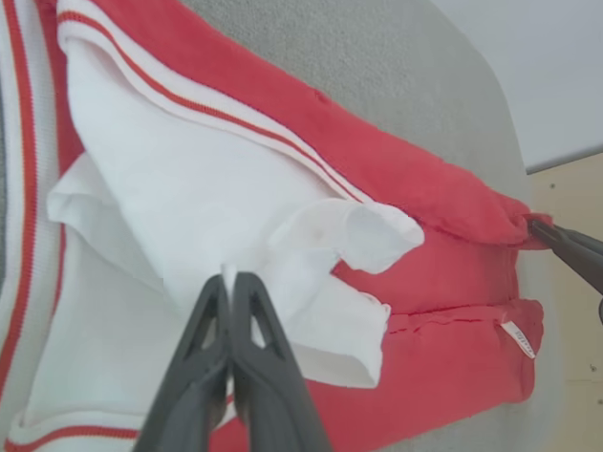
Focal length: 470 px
What's the z-distance of the spot at pixel (98, 290) from the camera (inches)? -> 5.5
which of the spot at pixel (144, 355) and the spot at pixel (35, 431) does the camera see from farther away -> spot at pixel (144, 355)
If I'm looking through this camera, how far away is the spot at pixel (1, 134) (inches)? -> 5.4
How far are the spot at pixel (98, 290) and the spot at pixel (61, 428) from each other (inches)? -> 1.7
Work out how far the spot at pixel (113, 297) is from the spot at pixel (1, 134). [inches] -> 2.5
What is the distance between the camera and the spot at pixel (113, 297) (inches)? -> 5.6
